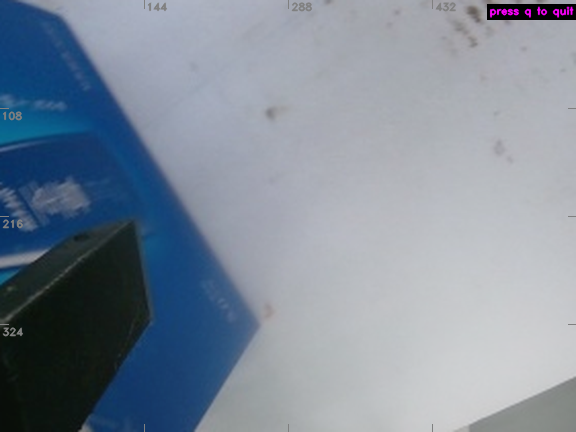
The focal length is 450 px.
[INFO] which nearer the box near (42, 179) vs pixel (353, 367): The box near (42, 179).
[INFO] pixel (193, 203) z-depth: 311 millimetres.
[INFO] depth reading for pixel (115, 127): 286 millimetres.
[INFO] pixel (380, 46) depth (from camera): 266 millimetres.
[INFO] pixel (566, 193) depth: 262 millimetres.
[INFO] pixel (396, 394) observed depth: 313 millimetres.
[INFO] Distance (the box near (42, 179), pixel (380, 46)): 195 millimetres.
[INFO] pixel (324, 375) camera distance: 321 millimetres.
